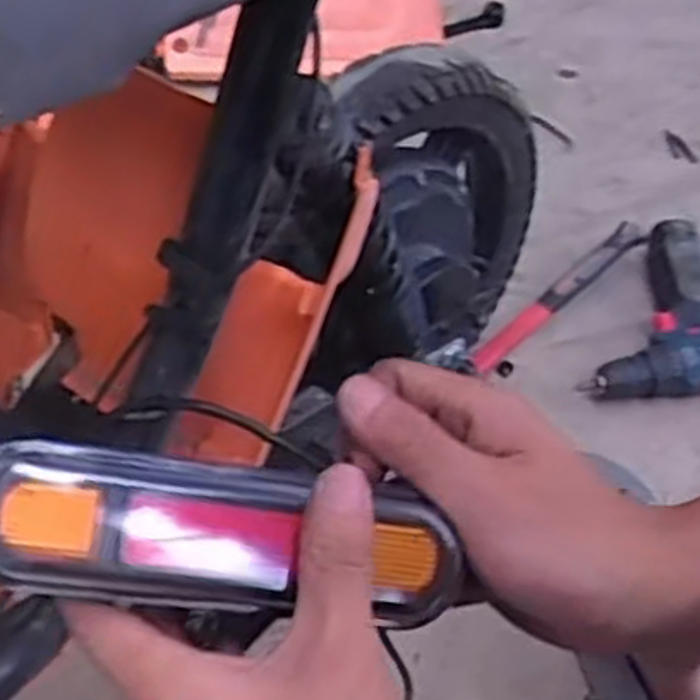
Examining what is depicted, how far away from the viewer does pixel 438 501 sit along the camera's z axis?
351mm

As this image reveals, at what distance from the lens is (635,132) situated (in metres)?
1.337

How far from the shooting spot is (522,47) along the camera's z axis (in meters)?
1.467

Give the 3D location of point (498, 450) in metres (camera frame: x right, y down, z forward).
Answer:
(0.049, 0.033, 0.362)

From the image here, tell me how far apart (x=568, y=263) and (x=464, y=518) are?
85.2 centimetres

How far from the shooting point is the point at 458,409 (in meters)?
0.371

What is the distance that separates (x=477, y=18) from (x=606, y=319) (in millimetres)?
592

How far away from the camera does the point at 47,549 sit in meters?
0.319

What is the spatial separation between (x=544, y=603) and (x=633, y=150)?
3.472 feet

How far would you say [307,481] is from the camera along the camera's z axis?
349 millimetres

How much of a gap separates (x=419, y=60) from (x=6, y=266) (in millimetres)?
306

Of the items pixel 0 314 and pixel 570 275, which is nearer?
pixel 0 314

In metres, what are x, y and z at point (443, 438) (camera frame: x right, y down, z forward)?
(0.030, 0.029, 0.357)

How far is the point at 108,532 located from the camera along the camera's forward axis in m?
0.325

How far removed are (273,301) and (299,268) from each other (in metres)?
0.045

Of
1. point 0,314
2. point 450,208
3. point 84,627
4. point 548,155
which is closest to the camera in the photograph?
point 84,627

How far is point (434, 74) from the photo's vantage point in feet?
2.480

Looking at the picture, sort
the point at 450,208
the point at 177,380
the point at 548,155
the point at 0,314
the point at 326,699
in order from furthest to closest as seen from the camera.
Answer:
1. the point at 548,155
2. the point at 450,208
3. the point at 0,314
4. the point at 177,380
5. the point at 326,699

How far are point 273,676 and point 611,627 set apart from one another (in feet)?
0.382

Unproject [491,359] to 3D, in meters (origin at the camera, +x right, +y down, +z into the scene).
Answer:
(0.138, 0.009, 1.076)

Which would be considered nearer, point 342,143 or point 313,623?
point 313,623

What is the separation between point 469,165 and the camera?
2.904ft

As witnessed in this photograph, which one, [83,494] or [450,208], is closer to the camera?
[83,494]
